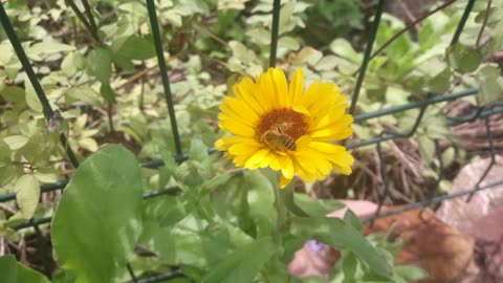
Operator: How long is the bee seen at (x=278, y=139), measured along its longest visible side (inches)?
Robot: 0.5 inches
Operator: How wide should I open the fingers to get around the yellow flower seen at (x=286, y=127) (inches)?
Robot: 1.9 inches
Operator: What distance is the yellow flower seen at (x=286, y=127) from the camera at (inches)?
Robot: 12.1 inches
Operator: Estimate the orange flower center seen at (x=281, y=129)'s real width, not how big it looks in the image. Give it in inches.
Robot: 0.8 inches
